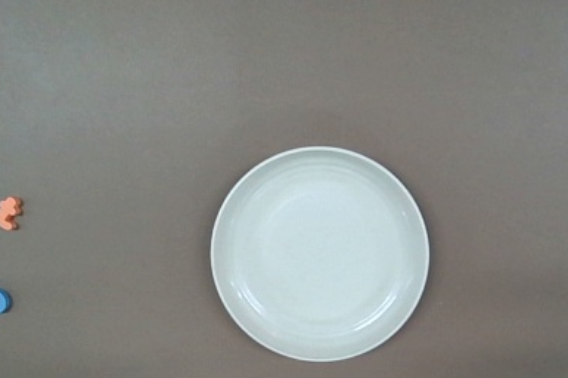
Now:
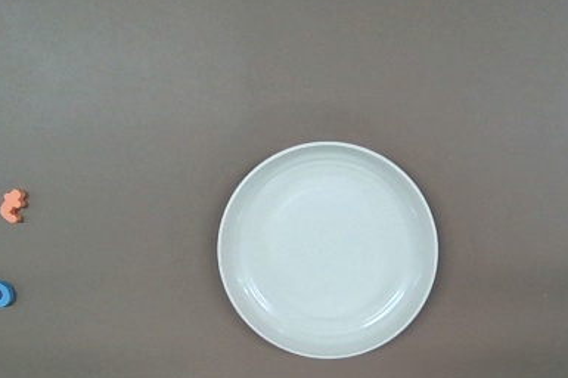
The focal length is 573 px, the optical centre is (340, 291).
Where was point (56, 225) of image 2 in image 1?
[51, 232]
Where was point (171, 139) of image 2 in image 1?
[164, 146]
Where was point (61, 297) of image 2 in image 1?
[56, 303]
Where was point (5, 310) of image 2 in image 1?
[1, 317]
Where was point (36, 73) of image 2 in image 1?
[30, 82]
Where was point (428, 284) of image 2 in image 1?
[420, 286]
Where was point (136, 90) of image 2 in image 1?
[129, 98]
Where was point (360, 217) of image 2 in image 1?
[352, 221]
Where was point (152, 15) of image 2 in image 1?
[144, 24]
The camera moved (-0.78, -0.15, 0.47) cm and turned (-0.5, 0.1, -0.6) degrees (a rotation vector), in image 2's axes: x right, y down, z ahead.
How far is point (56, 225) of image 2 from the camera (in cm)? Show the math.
In image 1: (51, 232)
Lens distortion: small
Without the rotation = (51, 232) rotated by (0.5, -0.1, 0.6) degrees = (50, 224)
Disparity in x = 50 - 56 = -6 px, too small to triangulate
Depth by eye ≈ 53.4 cm
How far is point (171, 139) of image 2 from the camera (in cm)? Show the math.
In image 1: (164, 146)
Lens distortion: small
Without the rotation = (164, 146) rotated by (0.5, -0.1, 0.6) degrees = (164, 139)
Disparity in x = 164 - 171 = -7 px, too small to triangulate
Depth by eye ≈ 51.5 cm
